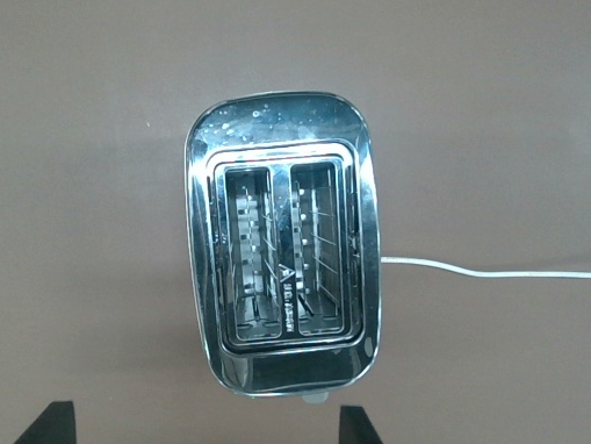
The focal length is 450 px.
Depth of the toaster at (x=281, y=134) from the viewer? Tell me briefly.
Answer:
The camera is 0.350 meters from the toaster.
In tool terms, how much left/right and up/down until the tool tip points at the toaster? Tell me briefly.
Answer:
I'd say 0.044 meters right and 0.129 meters up.
